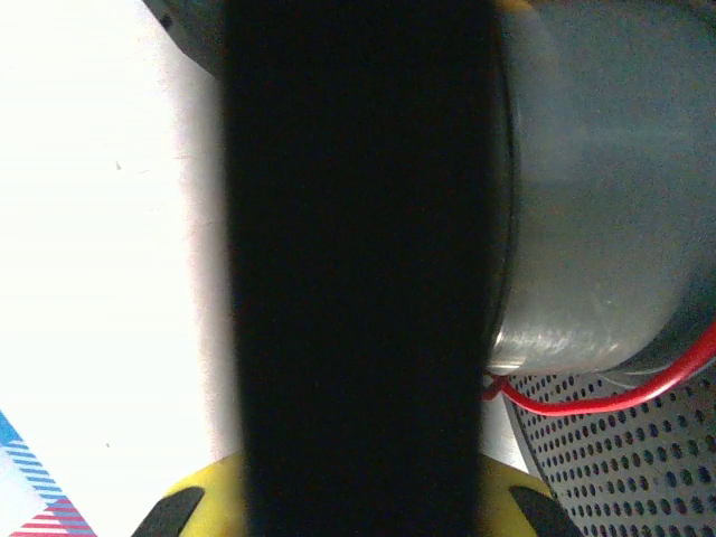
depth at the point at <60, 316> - 41 cm.
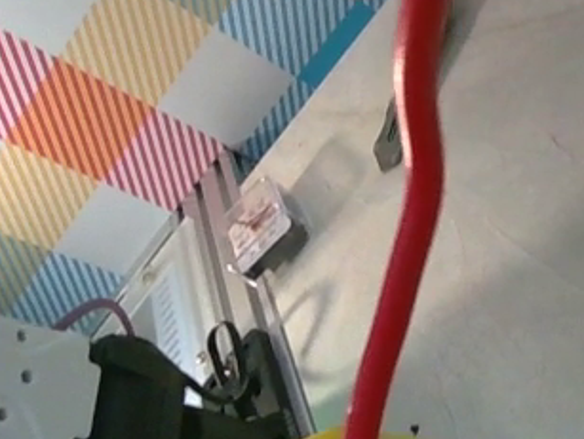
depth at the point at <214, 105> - 65 cm.
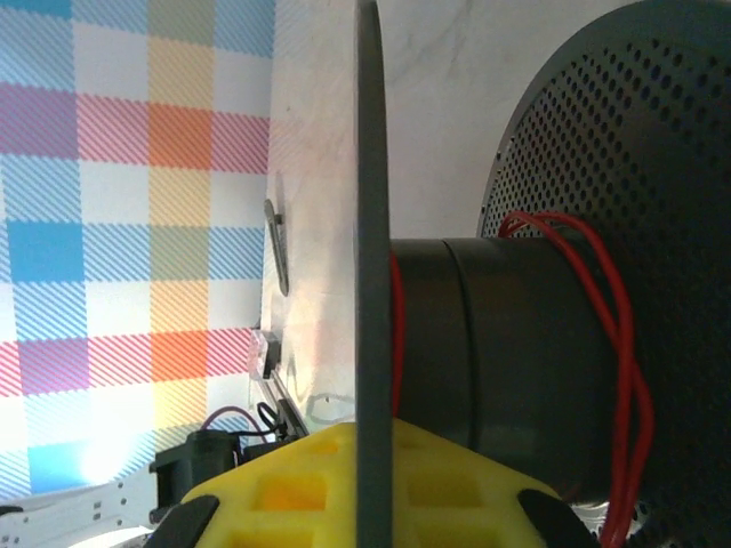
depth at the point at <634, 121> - 11 cm.
